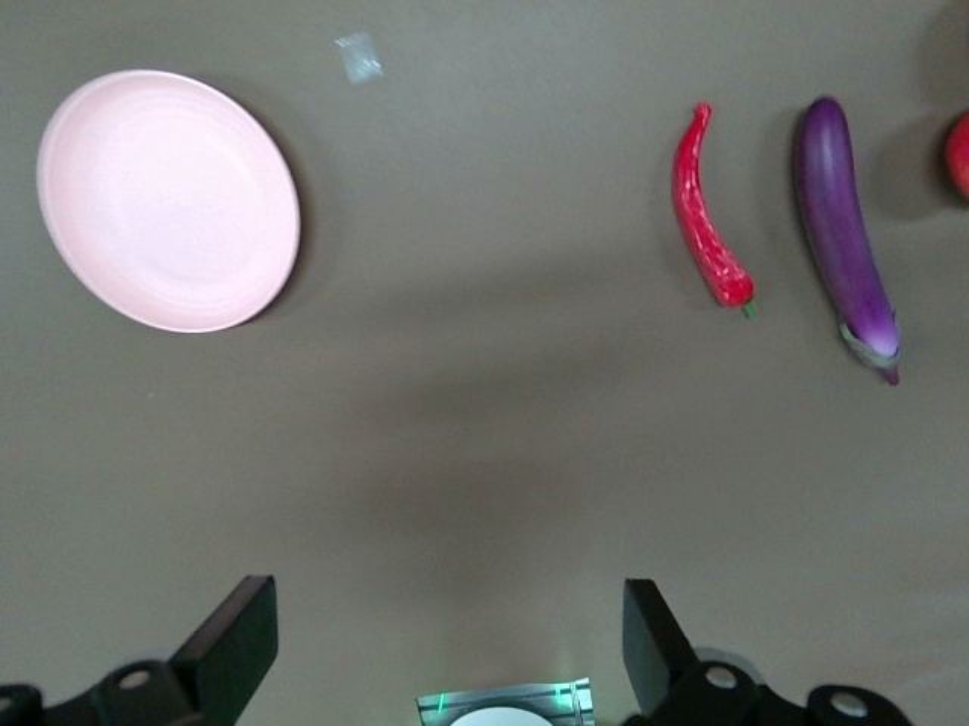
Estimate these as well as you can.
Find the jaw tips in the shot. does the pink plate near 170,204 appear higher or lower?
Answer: higher
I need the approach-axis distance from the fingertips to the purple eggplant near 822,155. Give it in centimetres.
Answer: 28.1
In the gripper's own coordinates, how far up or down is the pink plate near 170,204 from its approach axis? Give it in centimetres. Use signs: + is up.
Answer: 16.7
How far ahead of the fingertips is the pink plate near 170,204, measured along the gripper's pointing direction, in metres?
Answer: 0.318
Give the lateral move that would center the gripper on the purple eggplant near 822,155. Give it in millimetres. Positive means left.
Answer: -254
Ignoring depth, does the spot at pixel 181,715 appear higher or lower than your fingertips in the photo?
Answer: lower
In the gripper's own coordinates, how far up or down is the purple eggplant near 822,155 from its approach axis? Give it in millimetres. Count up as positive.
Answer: 196
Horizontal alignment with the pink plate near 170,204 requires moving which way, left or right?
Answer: left
